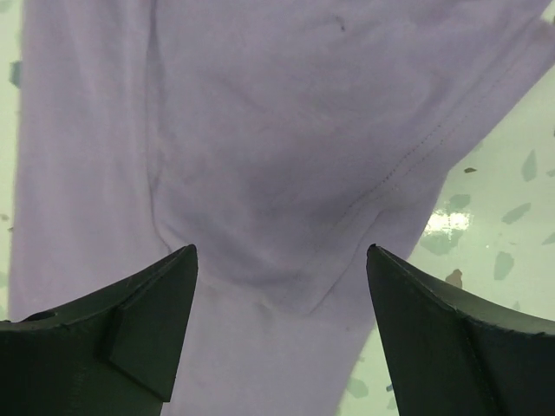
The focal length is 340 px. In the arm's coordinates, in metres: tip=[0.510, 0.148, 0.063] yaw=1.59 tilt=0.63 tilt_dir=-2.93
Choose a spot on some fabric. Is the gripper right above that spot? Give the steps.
Fabric: pixel (282, 136)
Where the gripper would land: (293, 224)
Error right in the picture ~ -0.006 m
Error up in the picture ~ 0.048 m
Picture right, in the arm's axes = (cos(yaw), sin(yaw)) = (cos(1.59), sin(1.59)) = (-0.019, 1.000)
Picture up, in the arm's axes = (-sin(yaw), cos(yaw)) = (-1.000, -0.019)
Move = error right * picture right + error up * picture up = -0.006 * (-0.019, 1.000) + 0.048 * (-1.000, -0.019) = (-0.048, -0.007) m
Goal = tip + move = (0.510, 0.148) + (-0.048, -0.007) = (0.462, 0.141) m
Distance to move = sqrt((-0.048)**2 + (-0.007)**2) = 0.049 m
Lined up (within 0.02 m)? 0.049 >= 0.02, so no
